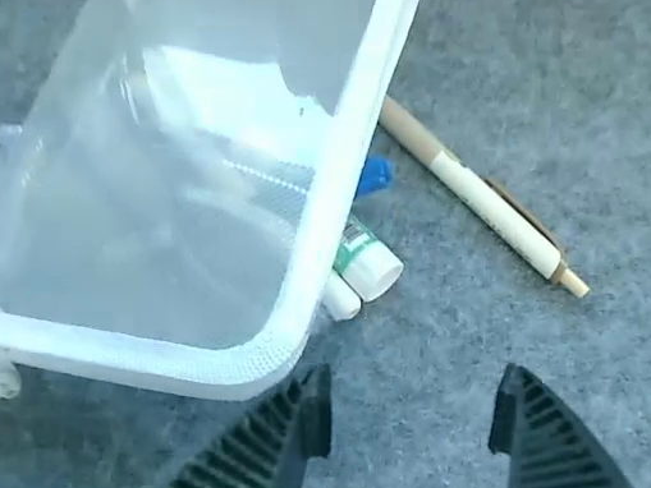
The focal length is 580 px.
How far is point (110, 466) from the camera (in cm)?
19.1
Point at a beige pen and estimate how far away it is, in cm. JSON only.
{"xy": [481, 201], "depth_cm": 22.2}
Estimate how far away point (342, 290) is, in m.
0.205
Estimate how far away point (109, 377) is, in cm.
16.8
